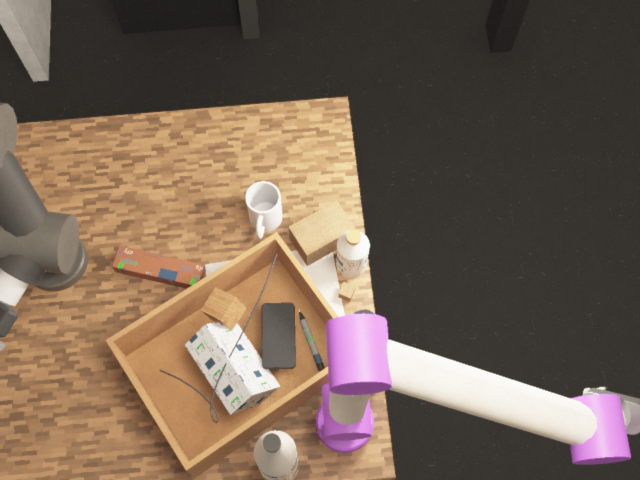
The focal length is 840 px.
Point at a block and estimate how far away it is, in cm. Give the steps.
Location: (223, 308)
Opposite edges: (208, 299), (239, 318)
Size in pixels = sqrt((239 - 208)^2 + (318 - 299)^2) = 36 px
Real size ≈ 7.2 cm
Distance = focal length * real size / size in pixels = 840 * 7.2 / 36 = 168.0 cm
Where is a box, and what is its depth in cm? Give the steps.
Location: (319, 232)
Opposite edges: (295, 247), (348, 217)
Size in pixels = sqrt((348 - 295)^2 + (247 - 217)^2) = 61 px
Real size ≈ 13.0 cm
Distance = focal length * real size / size in pixels = 840 * 13.0 / 61 = 179.0 cm
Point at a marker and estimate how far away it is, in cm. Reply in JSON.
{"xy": [311, 342], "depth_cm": 174.4}
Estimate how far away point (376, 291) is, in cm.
274.2
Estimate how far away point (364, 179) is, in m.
2.895
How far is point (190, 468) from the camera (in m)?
1.556
